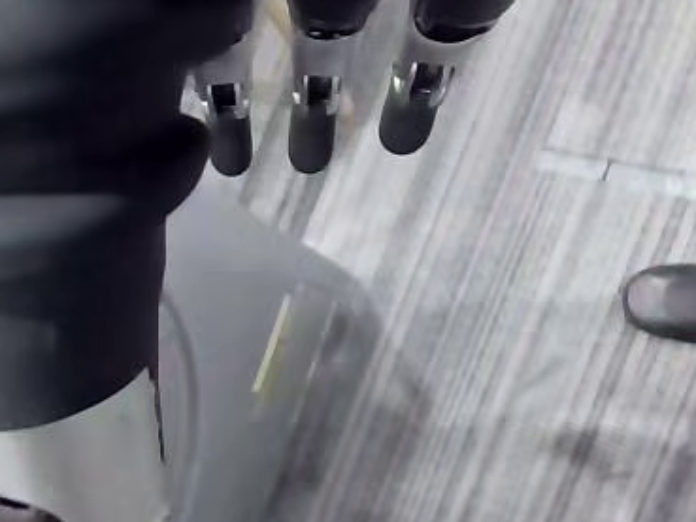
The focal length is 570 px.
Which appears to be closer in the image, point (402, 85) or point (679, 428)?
point (402, 85)

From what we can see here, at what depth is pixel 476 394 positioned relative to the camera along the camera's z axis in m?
0.594

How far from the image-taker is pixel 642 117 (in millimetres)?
613

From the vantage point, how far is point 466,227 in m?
0.635

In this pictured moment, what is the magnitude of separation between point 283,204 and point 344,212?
7.9 cm

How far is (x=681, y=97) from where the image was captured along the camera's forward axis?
0.608 m

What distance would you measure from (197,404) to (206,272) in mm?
106

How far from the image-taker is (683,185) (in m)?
0.591

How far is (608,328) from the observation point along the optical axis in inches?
22.82

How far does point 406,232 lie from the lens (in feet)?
2.136

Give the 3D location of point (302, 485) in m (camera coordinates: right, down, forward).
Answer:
(-0.050, 0.249, 0.619)

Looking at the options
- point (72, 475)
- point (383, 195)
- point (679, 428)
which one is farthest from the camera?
point (383, 195)

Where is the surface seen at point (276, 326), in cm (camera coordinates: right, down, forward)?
(-6.4, 5.9, 50.5)

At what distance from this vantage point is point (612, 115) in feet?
2.038

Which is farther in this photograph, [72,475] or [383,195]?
[383,195]

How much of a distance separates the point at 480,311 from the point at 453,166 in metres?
0.161

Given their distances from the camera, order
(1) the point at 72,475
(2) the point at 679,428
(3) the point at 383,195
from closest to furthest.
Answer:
(1) the point at 72,475 → (2) the point at 679,428 → (3) the point at 383,195

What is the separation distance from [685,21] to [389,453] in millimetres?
512

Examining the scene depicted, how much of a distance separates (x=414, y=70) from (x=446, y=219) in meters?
0.493

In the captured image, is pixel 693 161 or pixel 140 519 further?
pixel 693 161

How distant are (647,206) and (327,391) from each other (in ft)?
1.183

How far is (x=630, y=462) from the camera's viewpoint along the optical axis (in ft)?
1.798

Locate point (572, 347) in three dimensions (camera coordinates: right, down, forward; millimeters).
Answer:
(209, 84, 583)
